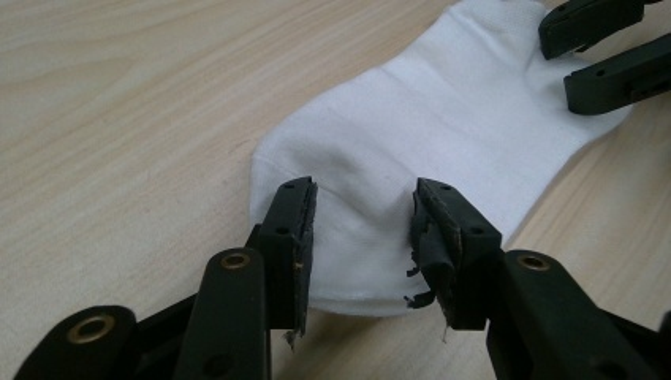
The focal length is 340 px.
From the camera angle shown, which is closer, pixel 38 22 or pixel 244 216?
pixel 244 216

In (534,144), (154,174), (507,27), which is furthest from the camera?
(507,27)

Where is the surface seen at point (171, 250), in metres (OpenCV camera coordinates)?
(-0.051, 0.019, 0.107)

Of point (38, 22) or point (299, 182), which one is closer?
point (299, 182)

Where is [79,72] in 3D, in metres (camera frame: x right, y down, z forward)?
(-0.099, -0.046, 0.132)

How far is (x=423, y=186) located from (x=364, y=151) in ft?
0.078

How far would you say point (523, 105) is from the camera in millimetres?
151

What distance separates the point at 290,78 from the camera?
14.7 centimetres

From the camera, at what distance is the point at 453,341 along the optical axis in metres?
0.108

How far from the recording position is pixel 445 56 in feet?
0.511

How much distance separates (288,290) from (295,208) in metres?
0.020

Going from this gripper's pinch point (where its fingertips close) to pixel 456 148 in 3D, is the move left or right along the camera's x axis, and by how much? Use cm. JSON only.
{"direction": "right", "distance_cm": 3.6}

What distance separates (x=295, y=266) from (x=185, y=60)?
113 mm

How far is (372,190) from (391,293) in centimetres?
3.0

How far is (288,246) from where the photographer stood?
2.80 inches

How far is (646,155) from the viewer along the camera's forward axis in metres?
0.158

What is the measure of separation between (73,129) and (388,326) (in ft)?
0.416

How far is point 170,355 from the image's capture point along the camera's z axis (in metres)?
0.061

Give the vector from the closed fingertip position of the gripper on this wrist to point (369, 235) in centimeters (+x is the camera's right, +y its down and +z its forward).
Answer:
(0.0, 0.5, -1.4)

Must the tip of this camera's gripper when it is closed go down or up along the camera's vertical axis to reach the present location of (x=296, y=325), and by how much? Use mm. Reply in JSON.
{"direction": "down", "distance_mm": 22}

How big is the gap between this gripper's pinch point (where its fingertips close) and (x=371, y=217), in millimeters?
13

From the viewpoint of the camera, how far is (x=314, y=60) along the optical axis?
0.153 metres

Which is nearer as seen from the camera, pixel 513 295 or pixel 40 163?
pixel 513 295

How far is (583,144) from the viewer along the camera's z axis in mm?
150

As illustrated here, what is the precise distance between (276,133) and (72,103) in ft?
0.261

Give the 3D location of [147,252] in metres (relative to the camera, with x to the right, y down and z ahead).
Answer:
(-0.058, 0.019, 0.106)

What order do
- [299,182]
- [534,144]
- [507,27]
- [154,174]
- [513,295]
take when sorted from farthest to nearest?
[507,27] → [534,144] → [154,174] → [299,182] → [513,295]
